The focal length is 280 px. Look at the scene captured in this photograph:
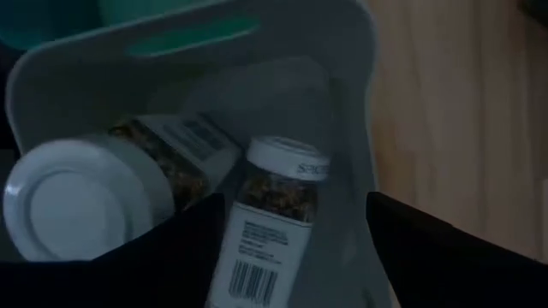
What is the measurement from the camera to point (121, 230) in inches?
3.27

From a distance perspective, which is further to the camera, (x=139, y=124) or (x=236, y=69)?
(x=236, y=69)

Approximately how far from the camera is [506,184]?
0.165 metres

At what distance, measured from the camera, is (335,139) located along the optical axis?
170 mm

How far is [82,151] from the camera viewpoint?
0.082 m

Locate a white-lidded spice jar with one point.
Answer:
(274,223)

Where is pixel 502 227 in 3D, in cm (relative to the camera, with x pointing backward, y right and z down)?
(-16.9, 13.9, 4.4)

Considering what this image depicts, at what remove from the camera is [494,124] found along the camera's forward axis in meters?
0.160

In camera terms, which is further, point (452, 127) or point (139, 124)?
point (452, 127)

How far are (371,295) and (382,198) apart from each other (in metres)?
0.120

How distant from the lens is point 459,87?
6.27 inches

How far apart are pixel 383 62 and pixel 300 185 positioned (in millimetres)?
91

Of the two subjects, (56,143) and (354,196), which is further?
(354,196)

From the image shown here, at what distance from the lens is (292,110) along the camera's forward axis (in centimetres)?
17.0

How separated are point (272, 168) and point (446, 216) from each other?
0.120 metres

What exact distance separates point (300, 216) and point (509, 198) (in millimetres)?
136

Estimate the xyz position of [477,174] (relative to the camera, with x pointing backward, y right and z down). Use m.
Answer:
(-0.166, 0.121, 0.011)

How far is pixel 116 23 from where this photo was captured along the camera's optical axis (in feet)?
0.558
